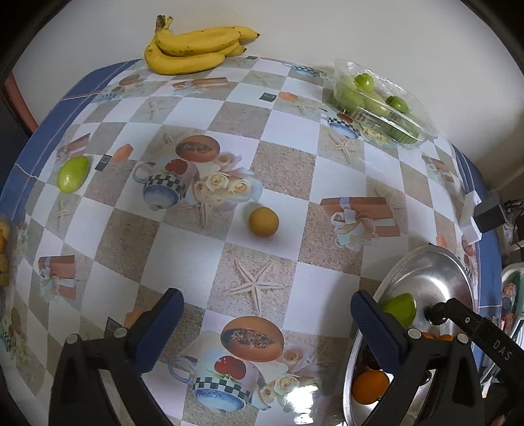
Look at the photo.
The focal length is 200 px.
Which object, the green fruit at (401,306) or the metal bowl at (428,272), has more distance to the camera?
the metal bowl
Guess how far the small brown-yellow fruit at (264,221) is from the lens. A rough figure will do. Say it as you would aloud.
sixteen centimetres
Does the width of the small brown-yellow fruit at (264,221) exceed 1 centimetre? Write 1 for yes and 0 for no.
1
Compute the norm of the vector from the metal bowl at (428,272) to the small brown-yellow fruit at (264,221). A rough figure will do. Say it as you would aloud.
twenty-one centimetres
